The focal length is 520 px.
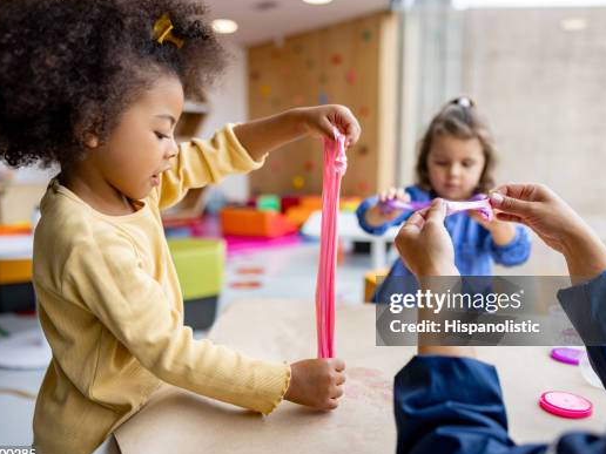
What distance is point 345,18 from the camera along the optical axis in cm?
548

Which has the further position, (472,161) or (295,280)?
(295,280)

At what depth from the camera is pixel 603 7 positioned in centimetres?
183

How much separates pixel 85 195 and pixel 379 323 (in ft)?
1.92

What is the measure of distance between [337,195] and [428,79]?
12.5 feet

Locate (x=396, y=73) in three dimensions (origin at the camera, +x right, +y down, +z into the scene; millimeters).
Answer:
(956, -1574, 5299)

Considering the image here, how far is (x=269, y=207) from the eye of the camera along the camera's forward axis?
5234 millimetres

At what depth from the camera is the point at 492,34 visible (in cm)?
292

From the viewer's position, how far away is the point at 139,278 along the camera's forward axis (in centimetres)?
60

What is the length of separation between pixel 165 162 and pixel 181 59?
164mm

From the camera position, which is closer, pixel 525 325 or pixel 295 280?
pixel 525 325

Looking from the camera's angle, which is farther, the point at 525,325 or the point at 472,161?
the point at 472,161

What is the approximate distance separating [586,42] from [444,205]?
1884 mm

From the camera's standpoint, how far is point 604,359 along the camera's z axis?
0.56 m

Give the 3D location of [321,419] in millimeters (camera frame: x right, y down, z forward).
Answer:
(23, 245, 657)

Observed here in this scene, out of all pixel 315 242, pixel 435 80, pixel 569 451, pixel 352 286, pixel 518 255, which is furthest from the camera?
pixel 315 242

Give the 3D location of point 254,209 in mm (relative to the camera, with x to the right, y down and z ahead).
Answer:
(-477, -172, 5084)

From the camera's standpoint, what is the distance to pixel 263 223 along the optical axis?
4.76 m

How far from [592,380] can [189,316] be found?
192 cm

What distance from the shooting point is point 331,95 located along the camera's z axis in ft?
19.0

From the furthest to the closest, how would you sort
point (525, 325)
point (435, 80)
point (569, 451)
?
point (435, 80) → point (525, 325) → point (569, 451)

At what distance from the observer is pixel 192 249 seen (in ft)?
8.07

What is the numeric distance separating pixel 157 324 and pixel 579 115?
2.06 metres
